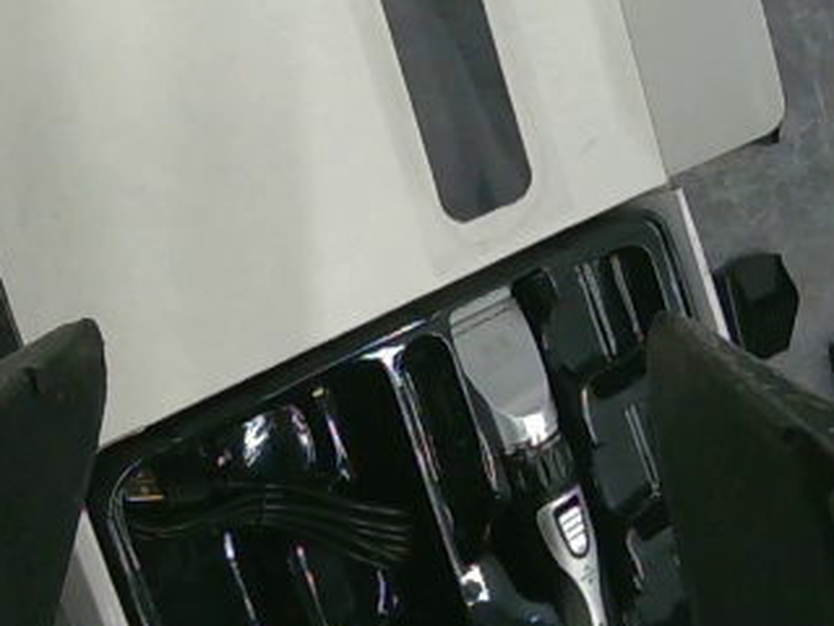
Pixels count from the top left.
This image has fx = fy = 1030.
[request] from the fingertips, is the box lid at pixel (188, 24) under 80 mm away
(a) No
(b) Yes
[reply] (a)
